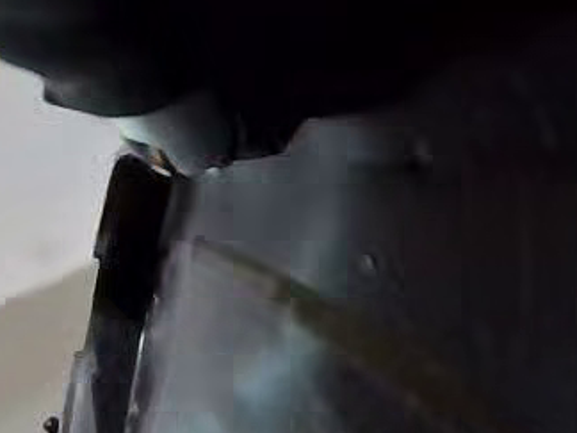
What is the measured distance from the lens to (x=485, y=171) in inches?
3.58

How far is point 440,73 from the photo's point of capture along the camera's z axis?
0.10 metres

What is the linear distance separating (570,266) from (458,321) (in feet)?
0.07

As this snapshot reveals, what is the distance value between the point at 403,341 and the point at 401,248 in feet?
0.06

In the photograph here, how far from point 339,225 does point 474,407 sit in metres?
0.04

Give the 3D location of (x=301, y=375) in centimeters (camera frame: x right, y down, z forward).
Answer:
(0.3, 3.4, 12.5)

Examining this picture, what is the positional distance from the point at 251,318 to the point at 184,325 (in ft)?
0.15

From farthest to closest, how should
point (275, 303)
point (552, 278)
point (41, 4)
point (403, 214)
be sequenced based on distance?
point (275, 303)
point (403, 214)
point (552, 278)
point (41, 4)

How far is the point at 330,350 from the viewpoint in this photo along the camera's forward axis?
118mm

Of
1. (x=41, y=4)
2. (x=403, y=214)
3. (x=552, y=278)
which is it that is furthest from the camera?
(x=403, y=214)

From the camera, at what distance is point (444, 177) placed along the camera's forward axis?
0.10 metres

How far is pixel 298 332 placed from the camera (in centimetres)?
12.6

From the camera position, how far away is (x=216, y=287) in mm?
157

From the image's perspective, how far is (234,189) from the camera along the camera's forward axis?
14.6 cm

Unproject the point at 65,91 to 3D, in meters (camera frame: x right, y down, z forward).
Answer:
(-0.029, -0.016, 0.074)

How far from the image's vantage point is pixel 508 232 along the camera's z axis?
8.6 cm

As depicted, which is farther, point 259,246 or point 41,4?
point 259,246

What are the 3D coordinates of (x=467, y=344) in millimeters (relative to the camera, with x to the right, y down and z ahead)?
(29, 21, 92)

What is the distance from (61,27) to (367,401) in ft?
0.28

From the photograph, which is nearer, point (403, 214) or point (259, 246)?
point (403, 214)

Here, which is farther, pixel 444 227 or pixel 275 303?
pixel 275 303

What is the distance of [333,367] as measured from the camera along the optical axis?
0.12 metres

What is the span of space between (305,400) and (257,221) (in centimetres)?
4.3
